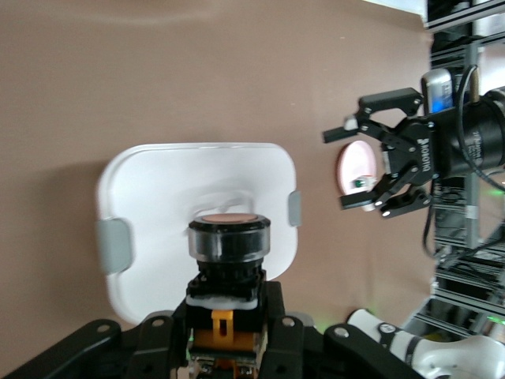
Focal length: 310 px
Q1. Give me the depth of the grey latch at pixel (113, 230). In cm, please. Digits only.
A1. 35.7

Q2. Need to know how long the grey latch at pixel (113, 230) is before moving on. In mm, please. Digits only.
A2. 64

